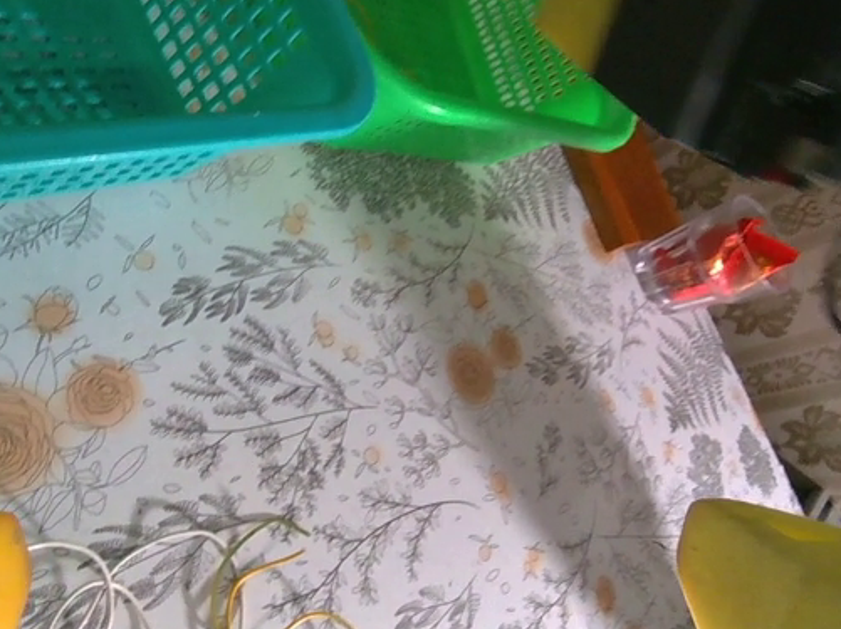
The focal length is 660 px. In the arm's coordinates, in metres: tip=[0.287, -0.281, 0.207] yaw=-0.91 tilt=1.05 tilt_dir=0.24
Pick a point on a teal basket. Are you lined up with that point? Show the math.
Teal basket: at (178, 32)
Where the gripper would land, going straight down: (43, 593)
Offset right in the picture ≈ 0.007 m
Offset up in the picture ≈ 0.245 m
Picture right, in the arm's axes = (cos(yaw), sin(yaw)) = (cos(-0.91), sin(-0.91)) = (0.614, -0.790)
Picture up, in the arm's axes = (-sin(yaw), cos(yaw)) = (0.790, 0.614)
Move = offset right × picture right + offset up × picture up = 0.007 × (0.614, -0.790) + 0.245 × (0.790, 0.614) = (0.198, 0.145) m
New position = tip + move = (0.287, -0.281) + (0.198, 0.145) = (0.485, -0.136) m
Length of the move = √(0.198² + 0.145²) = 0.245 m
Lined up (within 0.02 m)? 0.245 ≥ 0.02, so no
